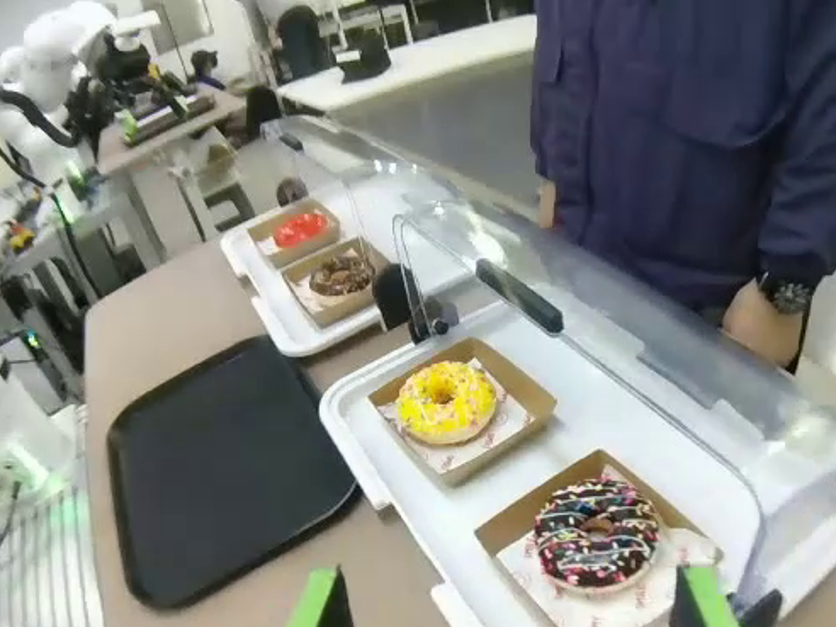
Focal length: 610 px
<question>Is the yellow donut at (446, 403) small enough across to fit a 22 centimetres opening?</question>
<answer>yes</answer>
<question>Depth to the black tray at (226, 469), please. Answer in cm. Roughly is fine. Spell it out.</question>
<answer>sixty centimetres</answer>
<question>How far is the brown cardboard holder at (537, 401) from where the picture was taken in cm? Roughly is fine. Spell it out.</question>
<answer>fifty-seven centimetres</answer>
